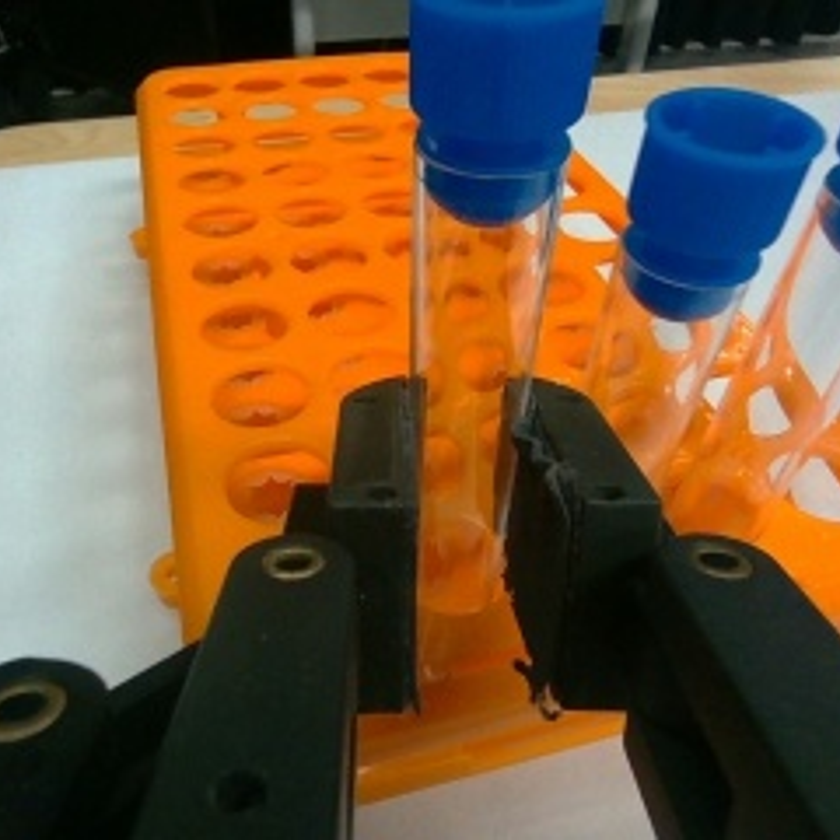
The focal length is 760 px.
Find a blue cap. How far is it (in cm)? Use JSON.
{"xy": [729, 145], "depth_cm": 7.4}
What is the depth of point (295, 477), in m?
0.131
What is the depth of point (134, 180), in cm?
30.8
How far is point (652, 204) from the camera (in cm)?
7.6
